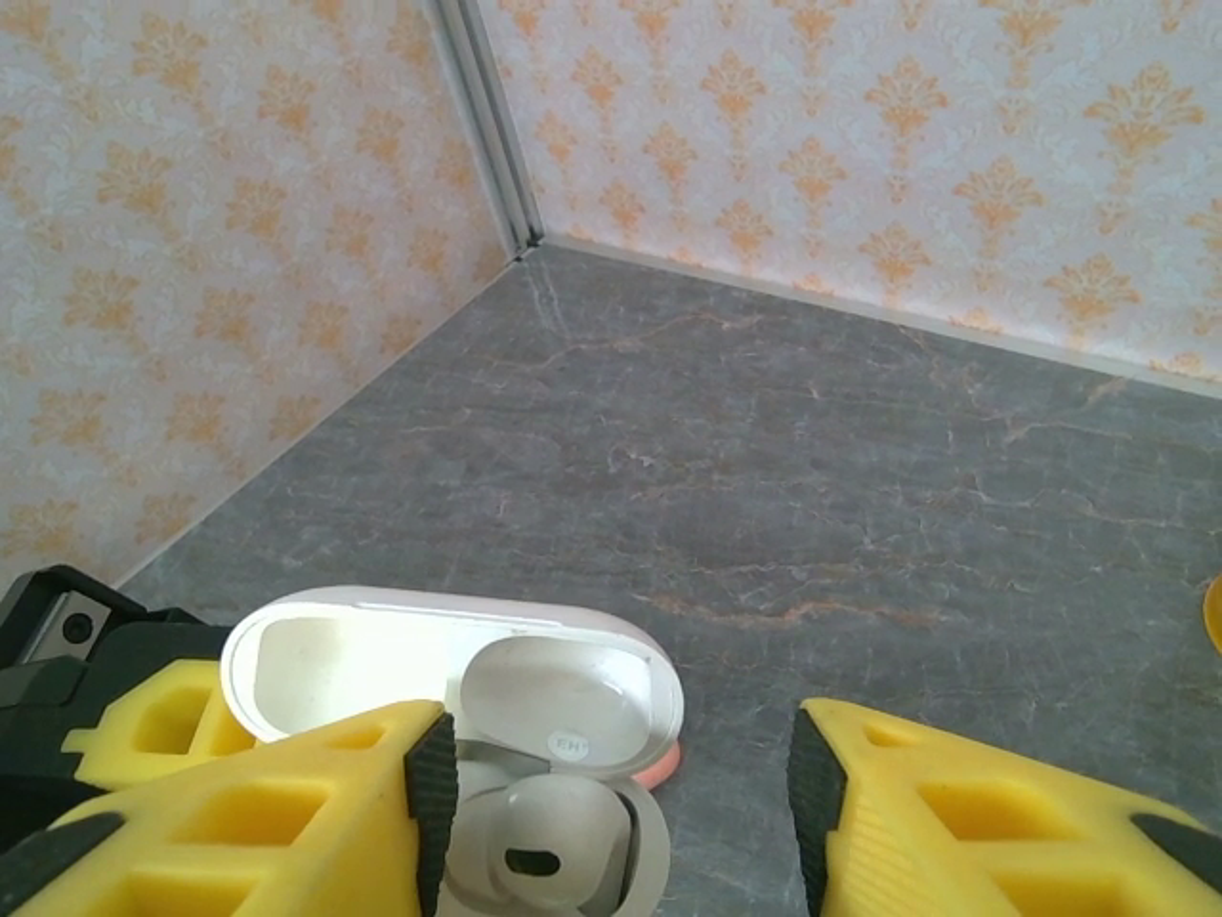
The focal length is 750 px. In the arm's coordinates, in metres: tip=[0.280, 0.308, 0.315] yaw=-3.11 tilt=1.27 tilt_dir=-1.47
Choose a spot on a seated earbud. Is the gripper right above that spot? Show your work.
Seated earbud: at (535, 851)
Going straight down, the gripper lands at: (637, 766)
Gap right in the image ~ -0.015 m
Gap up in the image ~ -0.009 m
Image right, in the arm's axes = (cos(yaw), sin(yaw)) = (cos(-3.11), sin(-3.11)) = (-1.000, -0.032)
Image up, in the arm's axes = (-sin(yaw), cos(yaw)) = (0.032, -1.000)
Move = gap right * image right + gap up * image up = -0.015 * (-1.000, -0.032) + (-0.009) * (0.032, -1.000) = (0.015, 0.009) m
New position = tip + move = (0.280, 0.308) + (0.015, 0.009) = (0.295, 0.317) m
Distance to move = sqrt(0.015**2 + 0.009**2) = 0.017 m
Lined up (within 0.02 m)? 0.017 < 0.02, so yes
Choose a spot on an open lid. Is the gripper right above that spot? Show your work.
Open lid: at (554, 698)
Going straight down, the gripper lands at: (637, 766)
Gap right in the image ~ -0.011 m
Gap up in the image ~ 0.008 m
Image right, in the arm's axes = (cos(yaw), sin(yaw)) = (cos(-3.11), sin(-3.11)) = (-1.000, -0.032)
Image up, in the arm's axes = (-sin(yaw), cos(yaw)) = (0.032, -1.000)
Move = gap right * image right + gap up * image up = -0.011 * (-1.000, -0.032) + 0.008 * (0.032, -1.000) = (0.011, -0.008) m
New position = tip + move = (0.280, 0.308) + (0.011, -0.008) = (0.291, 0.300) m
Distance to move = sqrt(0.011**2 + (-0.008)**2) = 0.014 m
Lined up (within 0.02 m)? 0.014 < 0.02, so yes
